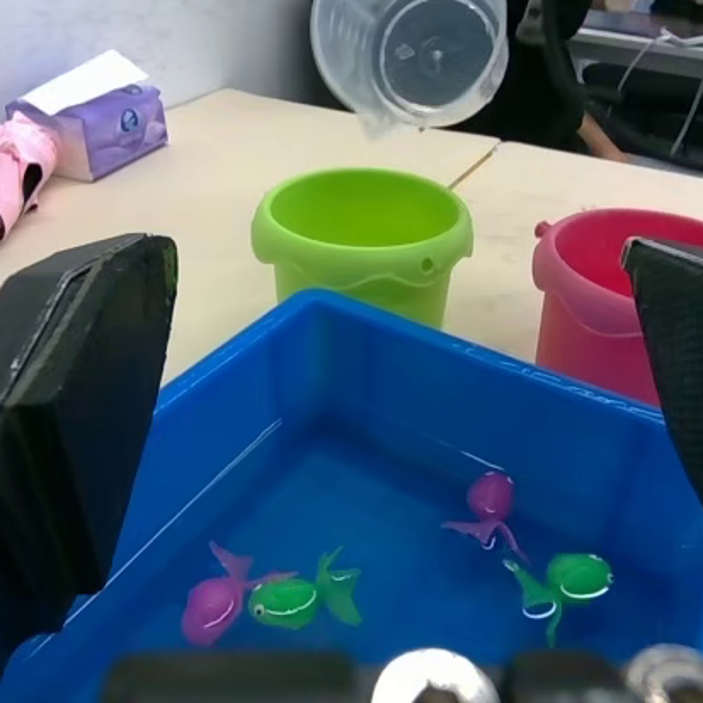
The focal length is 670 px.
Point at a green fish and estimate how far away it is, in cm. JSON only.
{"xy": [286, 605], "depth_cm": 22.9}
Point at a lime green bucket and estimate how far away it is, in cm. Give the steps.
Pixel: (375, 259)
Endpoints: (252, 221), (462, 256)
Apparent size = √((462 − 252)² + (256 − 221)²) = 213 px
Physical size ≈ 11.1 cm
Distance from the camera = focal length × physical size / apparent size = 670 × 11.1 / 213 = 34.9 cm
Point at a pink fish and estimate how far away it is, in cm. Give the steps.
Pixel: (491, 494)
Endpoints: (483, 545), (513, 486)
Apparent size = √((513 − 483)² + (545 − 486)²) = 66 px
Physical size ≈ 2.7 cm
Distance from the camera = focal length × physical size / apparent size = 670 × 2.7 / 66 = 27.4 cm
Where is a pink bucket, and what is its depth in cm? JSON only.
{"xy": [589, 329], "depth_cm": 27.0}
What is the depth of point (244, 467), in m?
0.290
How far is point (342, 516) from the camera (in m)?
0.281
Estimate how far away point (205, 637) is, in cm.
22.2
